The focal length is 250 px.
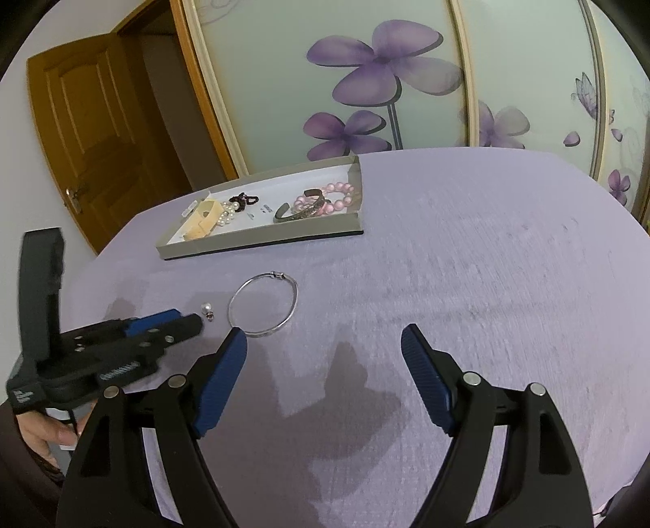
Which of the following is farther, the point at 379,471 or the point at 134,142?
the point at 134,142

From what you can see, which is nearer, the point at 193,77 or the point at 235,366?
the point at 235,366

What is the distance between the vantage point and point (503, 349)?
0.429ft

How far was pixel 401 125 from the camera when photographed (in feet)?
2.238

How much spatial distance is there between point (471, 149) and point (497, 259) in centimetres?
33.4

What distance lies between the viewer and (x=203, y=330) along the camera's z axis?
0.204 metres

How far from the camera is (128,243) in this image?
433mm

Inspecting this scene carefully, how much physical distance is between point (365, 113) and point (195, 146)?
1978 millimetres

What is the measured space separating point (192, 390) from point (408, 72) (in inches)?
33.11

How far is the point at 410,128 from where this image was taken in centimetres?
68.5

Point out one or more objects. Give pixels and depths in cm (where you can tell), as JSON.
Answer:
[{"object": "grey tray", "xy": [260, 240], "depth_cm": 27.6}, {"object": "bangle", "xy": [263, 305]}]

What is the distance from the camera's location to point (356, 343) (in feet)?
0.546

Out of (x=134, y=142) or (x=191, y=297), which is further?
(x=134, y=142)

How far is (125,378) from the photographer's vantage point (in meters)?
0.094

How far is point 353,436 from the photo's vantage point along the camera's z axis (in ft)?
0.391

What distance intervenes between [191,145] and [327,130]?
1813 millimetres

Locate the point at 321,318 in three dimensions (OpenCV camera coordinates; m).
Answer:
(-0.002, 0.042, 0.190)

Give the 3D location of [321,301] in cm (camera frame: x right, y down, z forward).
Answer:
(-0.3, 3.1, 20.3)
